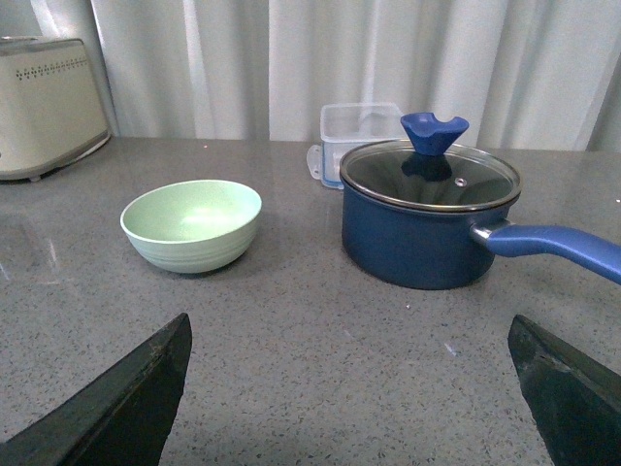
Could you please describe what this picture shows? A speckled grey surface holds a pale green bowl, a lidded dark blue pot with a blue handle, a clear plastic container and a cream-coloured appliance, with a white curtain behind them and dark gripper fingers in the foreground.
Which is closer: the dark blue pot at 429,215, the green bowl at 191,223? dark blue pot
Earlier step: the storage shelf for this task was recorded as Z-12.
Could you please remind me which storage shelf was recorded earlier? The storage shelf recorded earlier was Z-12.
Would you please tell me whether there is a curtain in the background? Yes, there is a white curtain in the background.
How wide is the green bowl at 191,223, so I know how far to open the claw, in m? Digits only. 0.124
